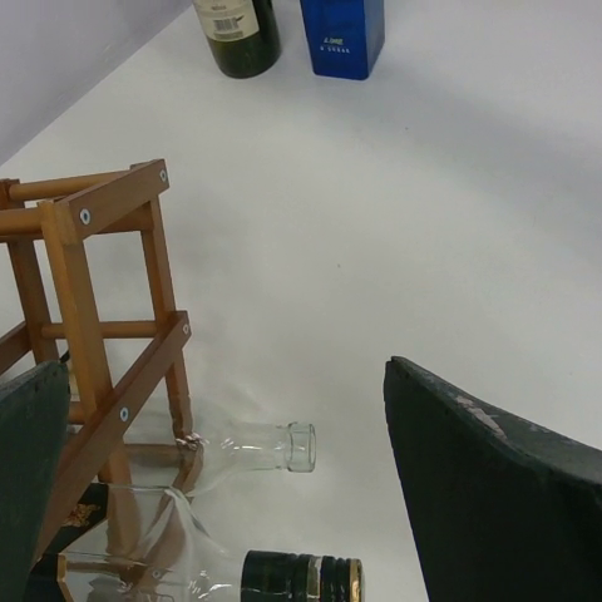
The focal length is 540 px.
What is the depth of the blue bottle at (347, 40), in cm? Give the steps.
Real size ≈ 7.4 cm
Edges: (307, 40), (383, 40)
Apparent size = 383 − 307 = 76 px
Depth = focal length × real size ÷ apparent size = 540 × 7.4 ÷ 76 = 52.6 cm
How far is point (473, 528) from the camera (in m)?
0.094
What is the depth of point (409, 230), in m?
0.455
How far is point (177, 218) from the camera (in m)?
0.529
